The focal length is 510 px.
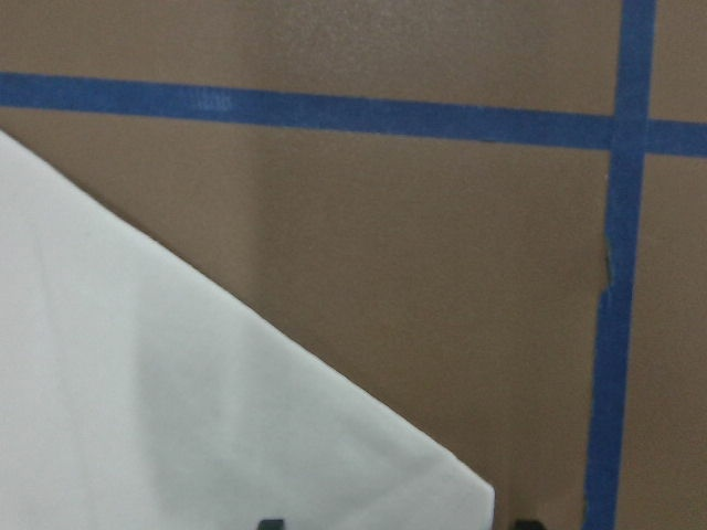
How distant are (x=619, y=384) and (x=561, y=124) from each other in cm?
7.8

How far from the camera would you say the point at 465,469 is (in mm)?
150

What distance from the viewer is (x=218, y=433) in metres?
0.149

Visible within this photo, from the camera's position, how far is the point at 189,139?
148 millimetres

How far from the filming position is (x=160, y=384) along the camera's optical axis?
148 mm

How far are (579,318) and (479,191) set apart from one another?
1.87 inches

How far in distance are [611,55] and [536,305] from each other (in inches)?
3.01

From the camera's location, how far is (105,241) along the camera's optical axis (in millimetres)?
148

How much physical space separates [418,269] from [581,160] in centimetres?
5.8

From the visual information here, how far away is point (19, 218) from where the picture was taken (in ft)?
0.483

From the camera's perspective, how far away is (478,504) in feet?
0.492

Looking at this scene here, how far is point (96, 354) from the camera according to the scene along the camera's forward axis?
0.486 feet

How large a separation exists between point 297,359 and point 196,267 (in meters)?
0.040

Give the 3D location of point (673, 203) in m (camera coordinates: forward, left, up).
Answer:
(0.150, -0.094, 0.018)

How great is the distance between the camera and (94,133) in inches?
5.83

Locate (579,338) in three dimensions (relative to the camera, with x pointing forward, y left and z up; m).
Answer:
(0.150, -0.066, -0.022)

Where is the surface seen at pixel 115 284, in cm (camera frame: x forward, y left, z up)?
(14.8, 6.9, -0.6)

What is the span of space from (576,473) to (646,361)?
39mm
